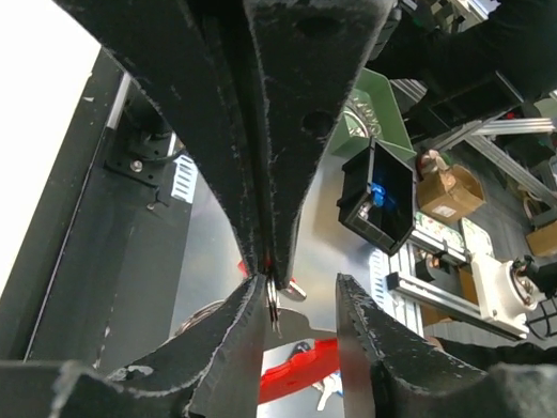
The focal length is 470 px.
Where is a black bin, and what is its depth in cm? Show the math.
Location: (386, 202)
Endpoints: (342, 168), (413, 224)
Apparent size = √((413 − 342)² + (224 − 168)²) = 90 px
True size ≈ 16.3 cm
Depth = focal length × true size ÷ apparent size = 470 × 16.3 ÷ 90 = 85.1 cm
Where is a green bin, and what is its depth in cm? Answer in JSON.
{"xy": [370, 117], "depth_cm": 99.8}
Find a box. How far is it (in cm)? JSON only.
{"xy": [448, 191], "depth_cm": 262.7}
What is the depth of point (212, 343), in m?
0.09
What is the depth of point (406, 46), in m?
2.08
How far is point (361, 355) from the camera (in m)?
0.09
